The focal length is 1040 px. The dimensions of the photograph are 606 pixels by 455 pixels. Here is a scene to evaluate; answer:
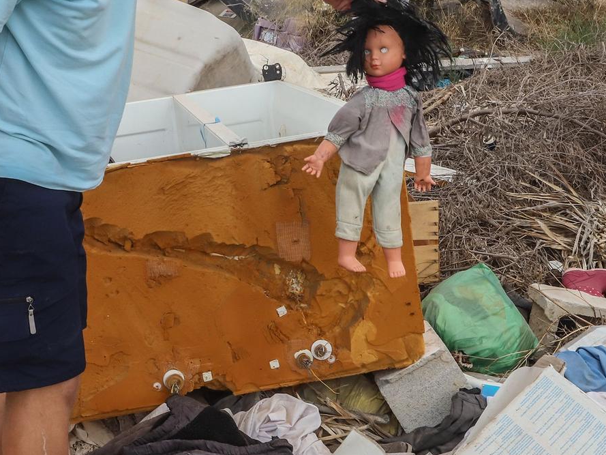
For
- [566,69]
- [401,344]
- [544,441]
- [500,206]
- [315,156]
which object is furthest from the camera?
[566,69]

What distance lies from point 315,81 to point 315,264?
3.15 m

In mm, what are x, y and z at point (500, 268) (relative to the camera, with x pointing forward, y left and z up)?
(4737, -870, -177)

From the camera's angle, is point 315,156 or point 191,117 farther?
point 191,117

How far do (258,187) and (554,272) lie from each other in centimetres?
211

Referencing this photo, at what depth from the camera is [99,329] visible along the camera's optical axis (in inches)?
116

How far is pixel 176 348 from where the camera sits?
306 cm

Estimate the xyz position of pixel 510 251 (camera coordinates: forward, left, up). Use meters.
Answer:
(4.74, -0.92, -0.10)

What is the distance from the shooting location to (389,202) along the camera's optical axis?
292 cm

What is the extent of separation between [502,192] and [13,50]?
11.4ft

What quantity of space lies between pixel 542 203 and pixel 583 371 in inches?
68.0

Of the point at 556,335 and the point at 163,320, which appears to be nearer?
the point at 163,320

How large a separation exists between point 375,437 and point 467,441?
36.2 inches

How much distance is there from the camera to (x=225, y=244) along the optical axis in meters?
3.01

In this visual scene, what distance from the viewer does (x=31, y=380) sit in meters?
2.16

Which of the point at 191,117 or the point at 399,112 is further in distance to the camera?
the point at 191,117

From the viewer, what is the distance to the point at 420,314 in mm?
3284

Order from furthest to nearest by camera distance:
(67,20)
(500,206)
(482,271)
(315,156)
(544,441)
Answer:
1. (500,206)
2. (482,271)
3. (315,156)
4. (544,441)
5. (67,20)

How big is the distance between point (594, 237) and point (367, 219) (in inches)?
80.8

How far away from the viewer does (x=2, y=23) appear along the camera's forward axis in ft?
5.90

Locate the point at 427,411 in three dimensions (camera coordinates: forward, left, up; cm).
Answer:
(338, -39, -58)

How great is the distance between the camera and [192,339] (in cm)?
306

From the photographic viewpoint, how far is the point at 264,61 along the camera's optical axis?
593cm
